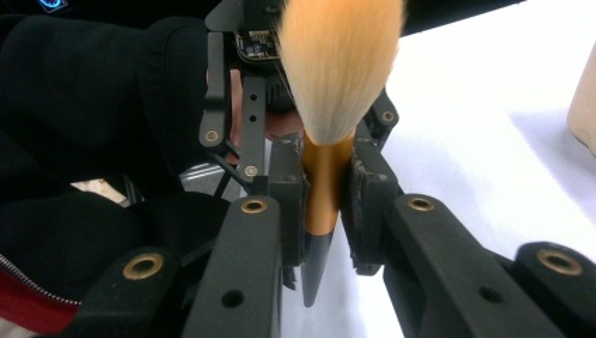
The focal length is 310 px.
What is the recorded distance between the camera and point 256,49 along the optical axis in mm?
138

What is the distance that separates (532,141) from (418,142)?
0.089 m

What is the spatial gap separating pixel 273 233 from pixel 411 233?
0.096ft

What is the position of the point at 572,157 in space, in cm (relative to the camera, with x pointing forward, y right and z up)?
(23.2, 21.0, 0.9)

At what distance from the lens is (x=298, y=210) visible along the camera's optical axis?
8.3 cm

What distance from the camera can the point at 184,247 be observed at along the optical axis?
11.23 inches

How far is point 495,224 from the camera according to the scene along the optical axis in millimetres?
215

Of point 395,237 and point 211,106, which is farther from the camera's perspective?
point 211,106

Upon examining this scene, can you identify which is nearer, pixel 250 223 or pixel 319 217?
pixel 250 223

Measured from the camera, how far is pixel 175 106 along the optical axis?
9.94 inches

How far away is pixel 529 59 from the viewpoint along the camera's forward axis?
12.54 inches

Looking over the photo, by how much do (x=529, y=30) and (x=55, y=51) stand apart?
49.2 centimetres

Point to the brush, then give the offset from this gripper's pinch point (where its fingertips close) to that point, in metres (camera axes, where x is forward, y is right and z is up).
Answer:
(324,185), offset (-0.016, 0.000, 0.001)

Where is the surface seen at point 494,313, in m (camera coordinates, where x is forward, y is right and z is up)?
(0.045, 0.029, -0.022)

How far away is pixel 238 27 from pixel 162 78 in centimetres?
13.7

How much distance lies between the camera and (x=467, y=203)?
0.232m

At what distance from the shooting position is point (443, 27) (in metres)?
0.410

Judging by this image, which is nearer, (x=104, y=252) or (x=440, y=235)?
(x=440, y=235)
